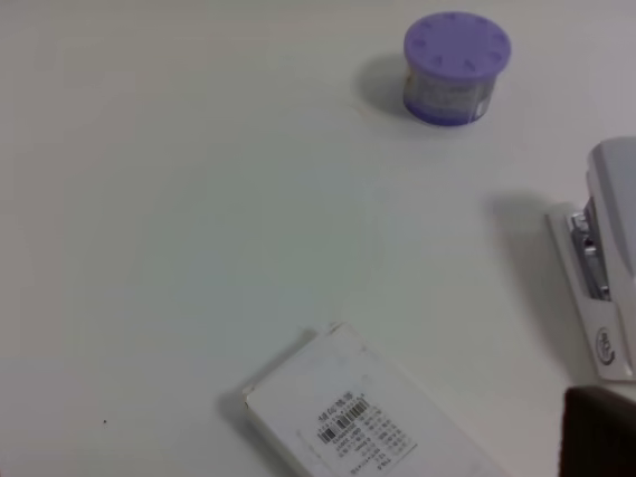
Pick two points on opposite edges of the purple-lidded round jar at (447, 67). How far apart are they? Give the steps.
Actual span ≈ 6.4 cm
Edges: (409, 67), (504, 69)
Span in the image = sqrt((504 - 409)^2 + (69 - 67)^2) = 95 px
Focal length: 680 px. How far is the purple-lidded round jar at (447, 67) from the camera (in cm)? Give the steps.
Depth = focal length * actual span / span in the image = 680 * 6.4 / 95 = 45.8 cm
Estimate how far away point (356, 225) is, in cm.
45.3
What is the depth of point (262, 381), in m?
0.351
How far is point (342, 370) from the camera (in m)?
0.353
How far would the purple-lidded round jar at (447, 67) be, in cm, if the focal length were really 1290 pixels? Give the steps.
Depth = focal length * actual span / span in the image = 1290 * 6.4 / 95 = 86.9 cm
